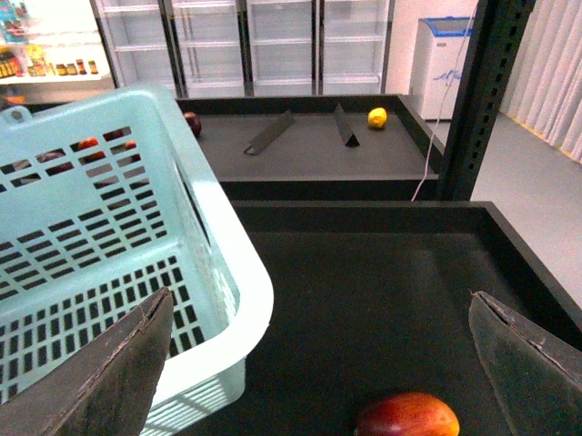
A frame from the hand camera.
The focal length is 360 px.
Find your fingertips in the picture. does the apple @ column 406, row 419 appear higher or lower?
lower
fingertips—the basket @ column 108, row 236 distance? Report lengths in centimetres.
36.2 centimetres
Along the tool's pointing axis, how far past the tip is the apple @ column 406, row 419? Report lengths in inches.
6.5 inches
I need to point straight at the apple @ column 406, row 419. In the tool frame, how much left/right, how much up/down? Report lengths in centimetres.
right: 12.2 centimetres, down: 32.7 centimetres
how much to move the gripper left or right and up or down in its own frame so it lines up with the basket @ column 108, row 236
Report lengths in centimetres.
left: 21.0 centimetres, down: 14.2 centimetres
